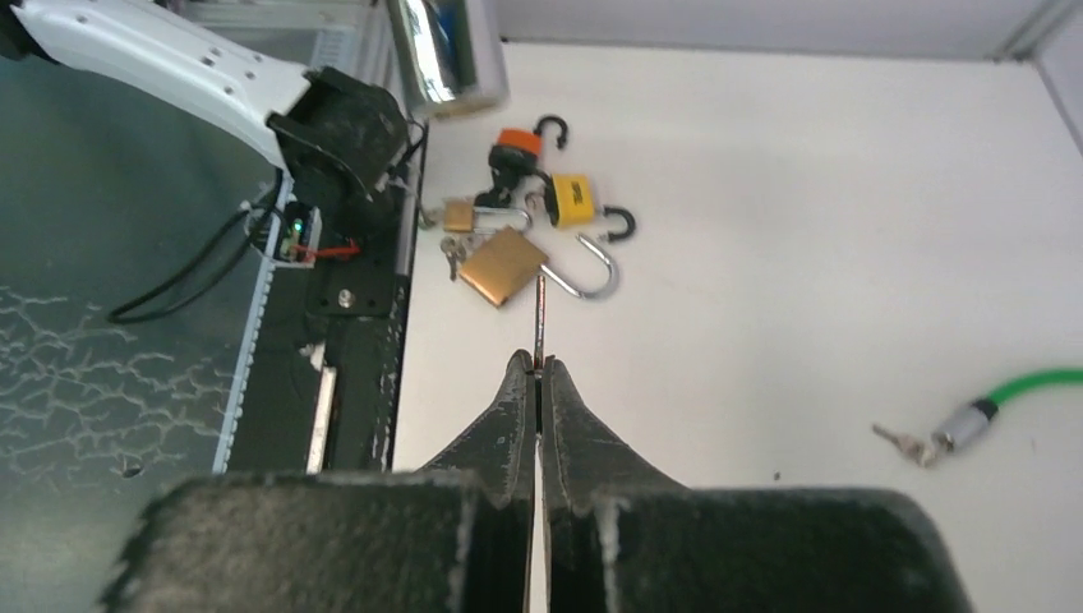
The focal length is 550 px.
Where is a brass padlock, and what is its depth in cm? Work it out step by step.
Position in the image: (506, 262)
Edges: (477, 291), (528, 241)
Span in pixels = sqrt((528 - 477)^2 + (291 - 241)^2) = 71 px
Real span: about 6.5 cm
Depth = focal length * real span / span in pixels = 550 * 6.5 / 71 = 50.4 cm
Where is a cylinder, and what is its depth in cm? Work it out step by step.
Position in the image: (445, 32)
Edges: (399, 62), (499, 44)
Span in pixels = sqrt((499 - 399)^2 + (62 - 44)^2) = 102 px
Real span: about 2.3 cm
Depth = focal length * real span / span in pixels = 550 * 2.3 / 102 = 12.4 cm
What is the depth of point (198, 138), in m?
0.538
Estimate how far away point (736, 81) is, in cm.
61.5
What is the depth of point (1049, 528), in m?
0.425
